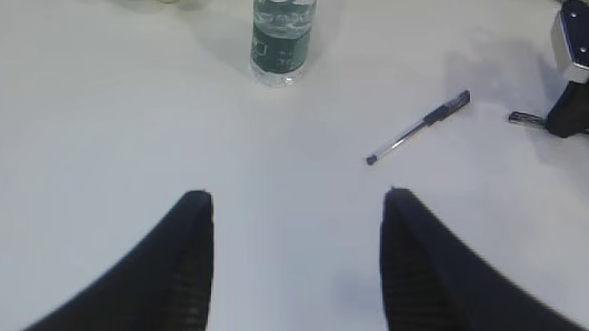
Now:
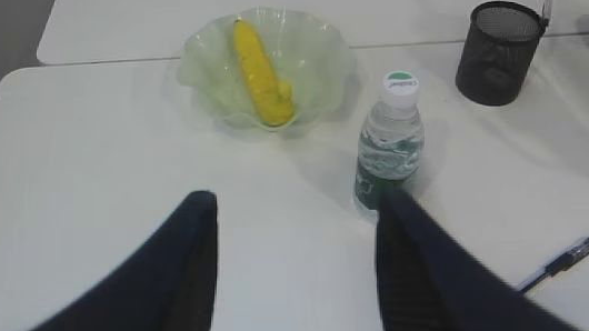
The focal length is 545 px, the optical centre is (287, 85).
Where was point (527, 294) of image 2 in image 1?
[406, 141]
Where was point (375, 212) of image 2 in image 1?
[270, 75]
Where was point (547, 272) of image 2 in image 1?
[425, 122]
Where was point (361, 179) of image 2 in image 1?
[257, 41]
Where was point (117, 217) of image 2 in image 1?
[1, 87]
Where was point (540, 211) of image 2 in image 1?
[423, 72]
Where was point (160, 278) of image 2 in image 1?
on the gripper
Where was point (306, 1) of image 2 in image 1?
out of view
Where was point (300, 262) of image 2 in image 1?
[197, 123]
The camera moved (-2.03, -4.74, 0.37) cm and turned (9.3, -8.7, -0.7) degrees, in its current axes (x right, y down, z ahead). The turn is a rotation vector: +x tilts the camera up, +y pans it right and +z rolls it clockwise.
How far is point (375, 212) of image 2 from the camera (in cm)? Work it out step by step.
Match in image 1: (270, 75)
Lens distortion: small
Without the rotation = (270, 75) rotated by (-9.3, 8.7, 0.7) degrees = (353, 165)
Parallax in y = 165 - 212 = -47 px
Pixels from centre = 165 - 85 = 80 px
Depth = (focal length × move down - pixels from centre × move ahead) / parallax = (545 × (-4.74) - 80 × 0.37) / (-47) = (-2583.3 - 29.6) / (-47) = -2612.9 / (-47) = 55.6 cm
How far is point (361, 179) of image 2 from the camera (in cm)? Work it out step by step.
Match in image 1: (257, 41)
Lens distortion: small
Without the rotation = (257, 41) rotated by (-9.3, 8.7, 0.7) degrees = (340, 130)
Parallax in y = 130 - 179 = -49 px
Pixels from centre = 130 - 85 = 45 px
Depth = (focal length × move down - pixels from centre × move ahead) / parallax = (545 × (-4.74) - 45 × 0.37) / (-49) = (-2583.3 - 16.65) / (-49) = -2599.95 / (-49) = 53.1 cm
